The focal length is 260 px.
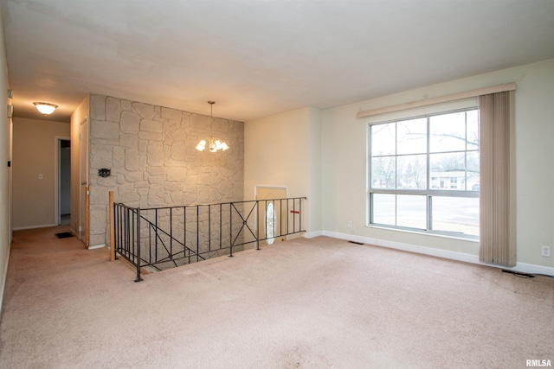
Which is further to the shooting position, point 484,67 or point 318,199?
point 318,199

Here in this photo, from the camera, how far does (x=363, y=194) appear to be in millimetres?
4652

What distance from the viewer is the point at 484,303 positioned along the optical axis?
2414 millimetres

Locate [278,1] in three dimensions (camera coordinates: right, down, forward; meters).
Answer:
(0.01, -1.42, 2.05)

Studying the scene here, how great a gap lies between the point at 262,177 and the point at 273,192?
18.5 inches

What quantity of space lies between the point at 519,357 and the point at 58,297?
3.71 metres

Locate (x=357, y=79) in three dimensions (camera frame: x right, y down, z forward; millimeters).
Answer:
(1123, -1454, 3658)

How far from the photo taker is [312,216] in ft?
16.5

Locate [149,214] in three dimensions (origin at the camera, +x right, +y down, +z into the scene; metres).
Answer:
(-2.33, 0.55, 4.82)

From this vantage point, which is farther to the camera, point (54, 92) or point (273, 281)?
point (54, 92)

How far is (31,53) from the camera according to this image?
2852 millimetres

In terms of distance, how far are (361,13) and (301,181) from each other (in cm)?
319

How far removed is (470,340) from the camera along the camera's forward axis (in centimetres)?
188

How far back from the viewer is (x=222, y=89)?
157 inches

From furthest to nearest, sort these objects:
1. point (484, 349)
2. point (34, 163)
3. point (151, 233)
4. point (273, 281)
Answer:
point (34, 163) > point (151, 233) > point (273, 281) > point (484, 349)

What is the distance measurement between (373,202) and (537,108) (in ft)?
7.86

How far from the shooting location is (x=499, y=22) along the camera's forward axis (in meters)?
2.33

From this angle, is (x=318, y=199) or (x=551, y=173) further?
(x=318, y=199)

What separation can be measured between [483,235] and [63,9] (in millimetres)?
5034

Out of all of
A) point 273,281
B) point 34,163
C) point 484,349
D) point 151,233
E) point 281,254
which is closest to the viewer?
point 484,349

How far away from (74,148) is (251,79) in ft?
13.9

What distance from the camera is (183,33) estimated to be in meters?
2.46

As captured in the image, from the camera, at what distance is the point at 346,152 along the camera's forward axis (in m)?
4.88
